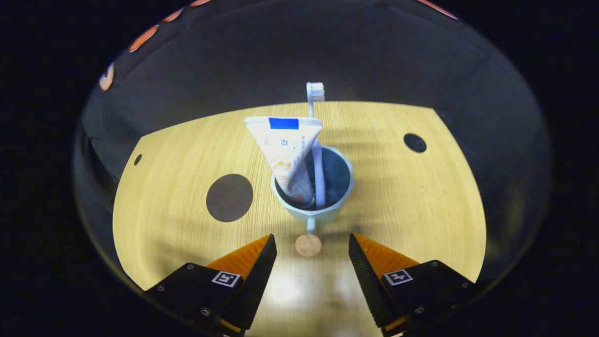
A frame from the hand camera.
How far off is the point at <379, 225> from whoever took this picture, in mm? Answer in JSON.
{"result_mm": 189}
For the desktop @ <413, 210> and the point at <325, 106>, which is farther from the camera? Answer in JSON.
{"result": "point at <325, 106>"}
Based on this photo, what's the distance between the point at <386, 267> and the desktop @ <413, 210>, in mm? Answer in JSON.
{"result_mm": 162}
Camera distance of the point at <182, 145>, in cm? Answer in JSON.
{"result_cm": 33.9}
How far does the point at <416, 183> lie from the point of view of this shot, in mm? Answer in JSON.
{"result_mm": 212}
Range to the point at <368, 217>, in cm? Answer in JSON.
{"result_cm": 19.8}
